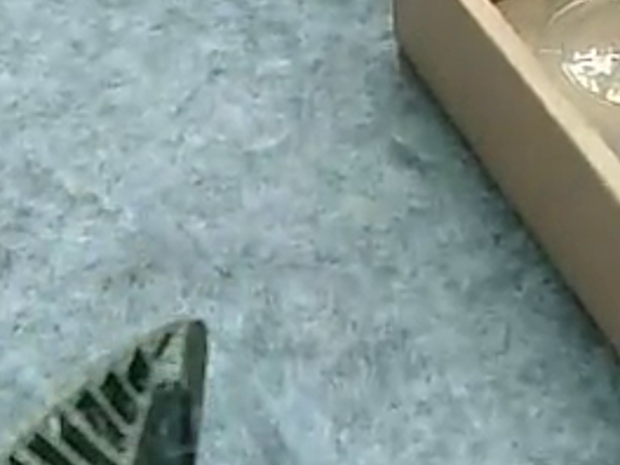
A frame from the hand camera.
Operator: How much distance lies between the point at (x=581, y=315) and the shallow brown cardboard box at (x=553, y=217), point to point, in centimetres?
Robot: 2.2 centimetres.
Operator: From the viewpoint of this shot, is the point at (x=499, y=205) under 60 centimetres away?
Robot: Yep.
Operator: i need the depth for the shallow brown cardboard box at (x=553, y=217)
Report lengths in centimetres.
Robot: 21.0 centimetres.
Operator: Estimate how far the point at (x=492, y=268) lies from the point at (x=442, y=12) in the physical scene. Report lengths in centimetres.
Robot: 5.4 centimetres.
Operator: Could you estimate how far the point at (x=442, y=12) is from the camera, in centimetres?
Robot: 21.7 centimetres.
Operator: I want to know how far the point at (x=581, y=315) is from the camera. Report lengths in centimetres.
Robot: 21.8 centimetres.
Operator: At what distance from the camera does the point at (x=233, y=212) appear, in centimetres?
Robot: 23.1 centimetres.
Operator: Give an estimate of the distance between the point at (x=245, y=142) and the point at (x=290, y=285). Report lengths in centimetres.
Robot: 3.8 centimetres.
